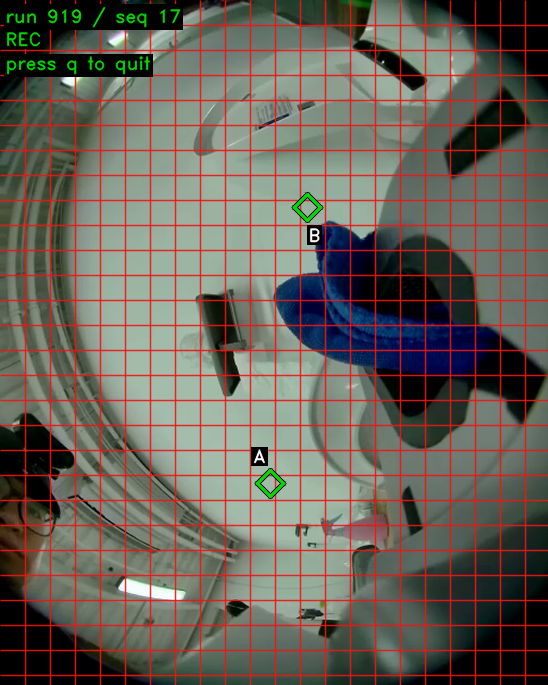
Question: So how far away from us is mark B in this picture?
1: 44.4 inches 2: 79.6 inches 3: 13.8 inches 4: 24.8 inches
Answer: 3

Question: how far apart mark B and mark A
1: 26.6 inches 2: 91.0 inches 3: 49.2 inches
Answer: 3

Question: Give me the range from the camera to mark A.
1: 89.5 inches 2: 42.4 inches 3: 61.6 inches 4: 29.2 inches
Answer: 4

